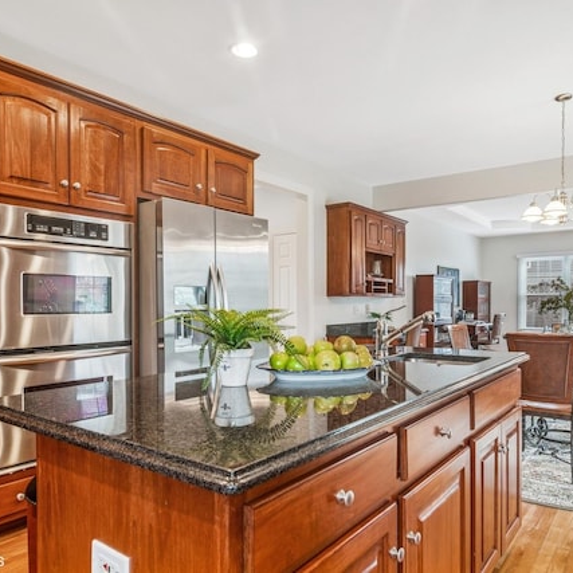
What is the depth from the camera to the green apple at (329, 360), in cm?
157.7
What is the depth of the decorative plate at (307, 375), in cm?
155.9
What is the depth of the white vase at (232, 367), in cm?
143.7
